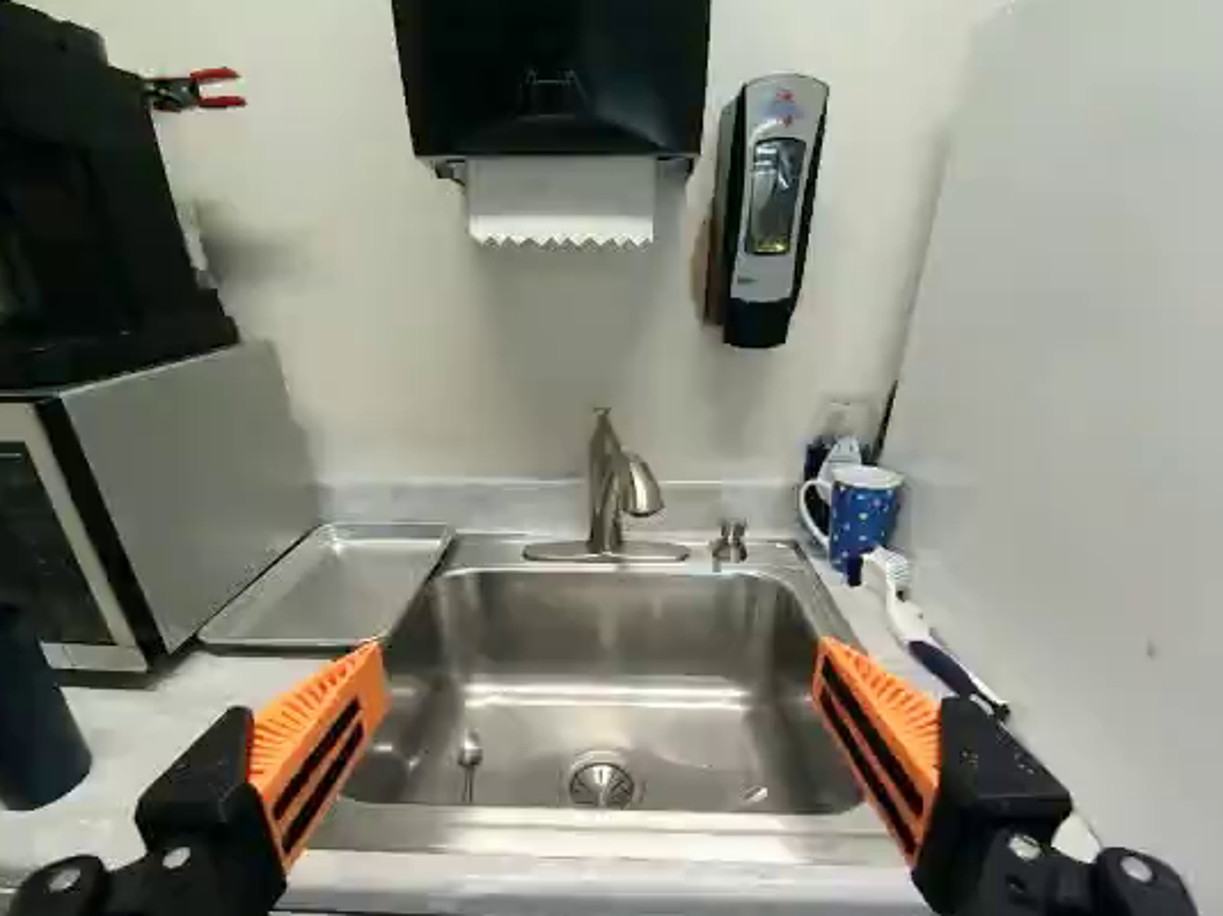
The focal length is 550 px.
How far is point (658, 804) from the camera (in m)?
0.71
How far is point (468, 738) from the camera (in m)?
0.80
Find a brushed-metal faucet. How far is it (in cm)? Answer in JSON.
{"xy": [624, 484], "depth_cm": 62.9}
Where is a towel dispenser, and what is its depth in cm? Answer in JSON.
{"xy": [532, 56], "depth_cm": 50.7}
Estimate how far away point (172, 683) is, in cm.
61.1
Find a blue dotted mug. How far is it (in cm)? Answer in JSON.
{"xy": [866, 491], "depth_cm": 73.8}
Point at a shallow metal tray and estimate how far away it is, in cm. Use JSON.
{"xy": [337, 594], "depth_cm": 77.4}
